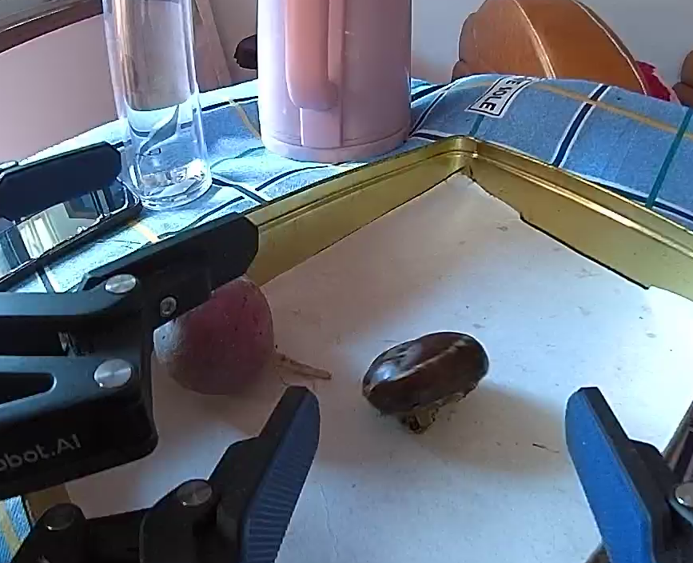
Is the purple round fruit at (221, 342) nearer to the camera than the surface at (303, 460), or the other way round? Use a full sentence. Answer: Of the surface at (303, 460) and the purple round fruit at (221, 342), nearest the camera position is the surface at (303, 460).
How much distance separates the camera from the gold-rimmed tray at (626, 217)? Use a full sentence. Answer: The z-distance from the camera to the gold-rimmed tray at (626, 217) is 23cm.
How far is the pink kettle at (338, 21) from me, looking through this camera? Use a full sentence. Answer: The z-distance from the camera to the pink kettle at (338, 21) is 30cm.
Distance between the gold-rimmed tray at (626, 217) and the dark brown chestnut-like fruit at (425, 370) please
Use a full sentence. Answer: The direct distance between the gold-rimmed tray at (626, 217) and the dark brown chestnut-like fruit at (425, 370) works out to 15cm.
Estimate how far from the lens the dark brown chestnut-like fruit at (425, 370) is. Use a full sentence. Answer: Along the camera's viewing axis, the dark brown chestnut-like fruit at (425, 370) is 16cm out.
depth from camera for the surface at (564, 350)
Use a full sentence. Answer: The surface at (564, 350) sits 20cm from the camera.
Is the surface at (368, 212) or the surface at (196, 245) the nearer one? Use a full sentence. Answer: When the surface at (368, 212) and the surface at (196, 245) are compared by distance to the camera, the closer is the surface at (196, 245).
